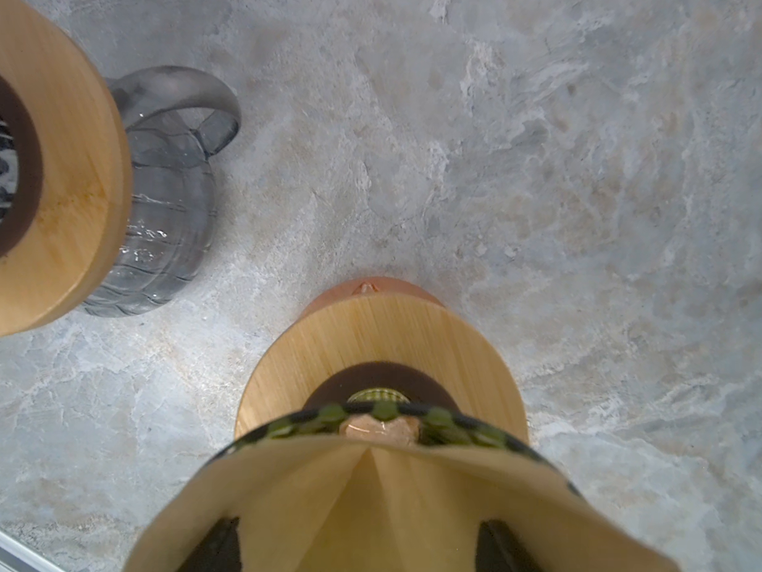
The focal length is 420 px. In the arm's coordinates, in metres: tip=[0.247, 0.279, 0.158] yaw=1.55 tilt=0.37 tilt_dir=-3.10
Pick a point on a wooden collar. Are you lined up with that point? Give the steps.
Wooden collar: at (375, 341)
Where the gripper would land: (361, 373)
Error right in the picture ≈ 0.005 m
Error up in the picture ≈ 0.035 m
Picture right, in the arm's axes = (cos(yaw), sin(yaw)) = (cos(1.55), sin(1.55)) = (0.021, 1.000)
Picture up, in the arm's axes = (-sin(yaw), cos(yaw)) = (-1.000, 0.021)
Move = error right · picture right + error up · picture up = 0.005 · (0.021, 1.000) + 0.035 · (-1.000, 0.021) = (-0.035, 0.006) m
Goal = tip + move = (0.247, 0.279) + (-0.035, 0.006) = (0.212, 0.285) m
Distance to move = √((-0.035)² + 0.006²) = 0.036 m
Lined up (within 0.02 m)? 0.036 ≥ 0.02, so no
